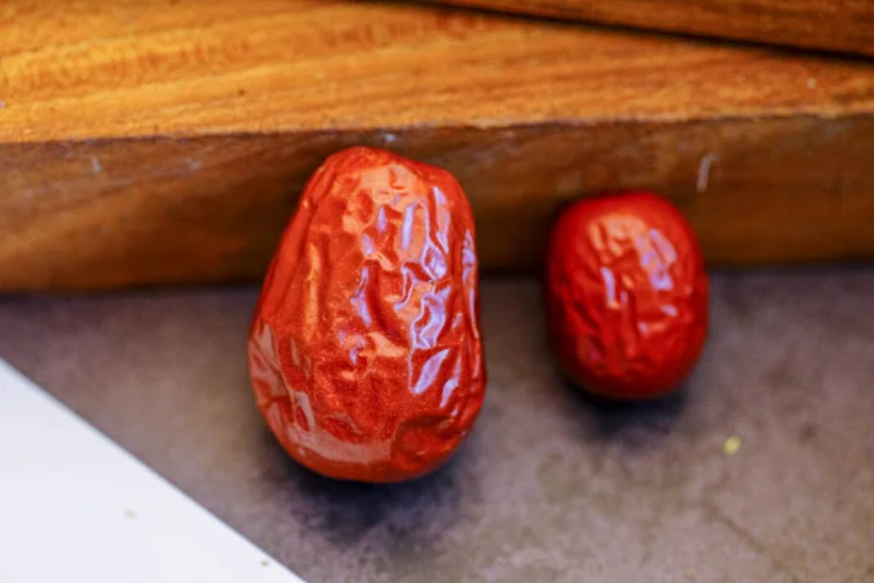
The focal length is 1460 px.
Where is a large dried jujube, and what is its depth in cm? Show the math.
Location: (372, 322)
Opposite edges: (360, 480), (383, 150)
Apparent size = √((383 - 360)² + (480 - 150)²) = 331 px
Actual size ≈ 4.3 cm
Depth = focal length × actual size / apparent size = 1460 × 4.3 / 331 = 19.0 cm
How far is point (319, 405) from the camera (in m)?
0.189
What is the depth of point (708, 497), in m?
0.207
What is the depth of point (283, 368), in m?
0.191
